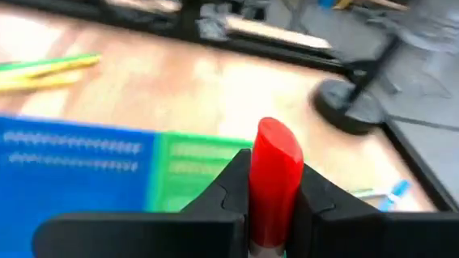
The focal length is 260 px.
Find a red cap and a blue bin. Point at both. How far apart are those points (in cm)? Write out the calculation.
Red cap: pixel (276, 163), depth ≈ 7.2 cm
Blue bin: pixel (58, 167), depth ≈ 25.1 cm
Gap across the image ≈ 18.5 cm
Depth gap = 25.1 - 7.2 = 17.9 cm
Total distance = sqrt(gap across the image^2 + depth gap^2) = sqrt(18.5^2 + 17.9^2) = 25.7 cm
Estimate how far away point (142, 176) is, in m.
0.271
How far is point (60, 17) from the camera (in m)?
0.465
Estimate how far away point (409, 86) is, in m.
2.839
